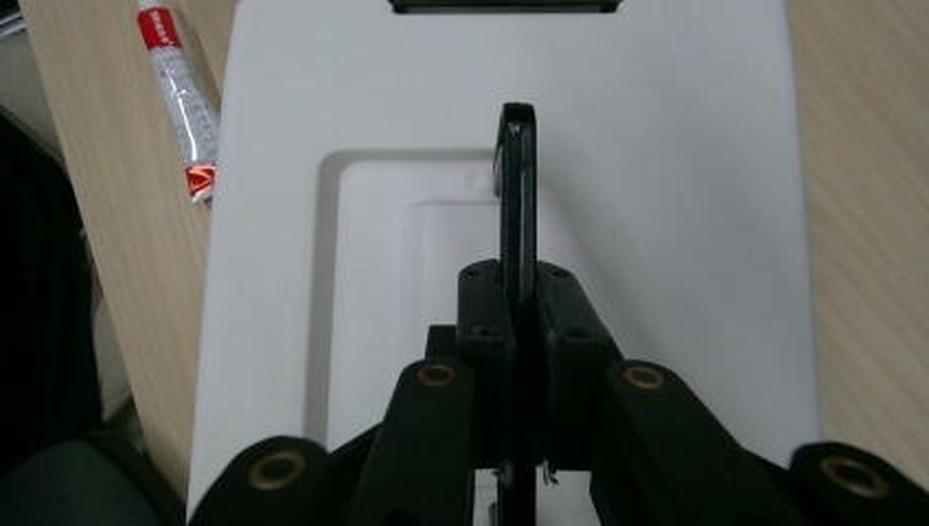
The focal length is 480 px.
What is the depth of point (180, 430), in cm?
24.8
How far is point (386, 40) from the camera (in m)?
0.181
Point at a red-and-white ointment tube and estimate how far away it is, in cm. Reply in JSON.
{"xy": [196, 117], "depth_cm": 26.6}
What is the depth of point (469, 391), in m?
0.067
